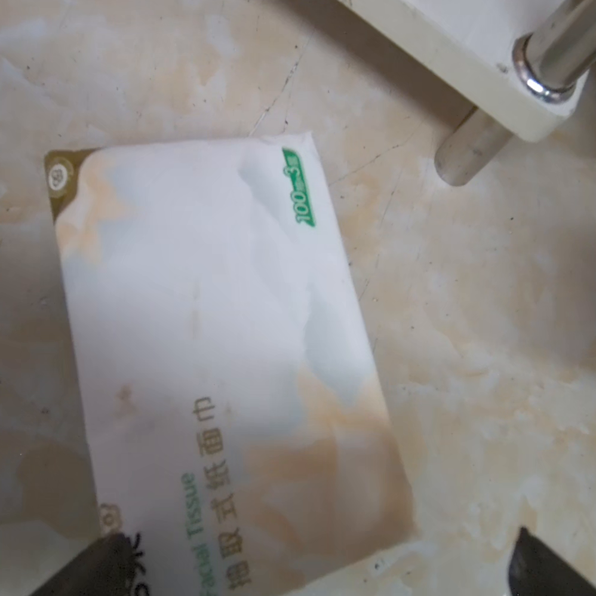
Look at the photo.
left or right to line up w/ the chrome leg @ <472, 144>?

right

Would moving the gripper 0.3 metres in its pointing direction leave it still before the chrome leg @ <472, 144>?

no

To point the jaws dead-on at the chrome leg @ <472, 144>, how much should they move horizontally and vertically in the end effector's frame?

right by 0.079 metres and up by 0.075 metres

